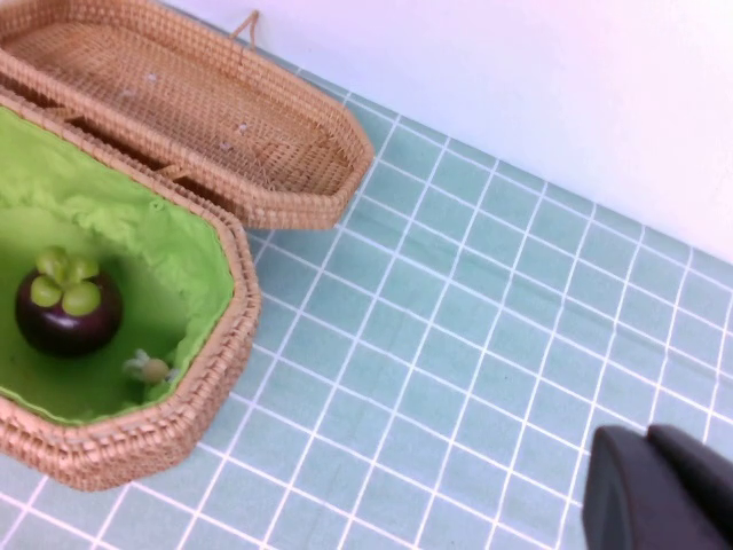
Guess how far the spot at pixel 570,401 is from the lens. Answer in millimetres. approx. 571 mm
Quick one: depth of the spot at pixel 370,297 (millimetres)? approx. 572 mm
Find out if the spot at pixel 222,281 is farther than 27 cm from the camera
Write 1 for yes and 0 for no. 1
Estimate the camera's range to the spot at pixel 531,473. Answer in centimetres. approx. 54.3 cm
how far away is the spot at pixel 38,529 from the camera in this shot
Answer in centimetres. approx. 44.2 cm
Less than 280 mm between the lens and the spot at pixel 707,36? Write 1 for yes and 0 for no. 0
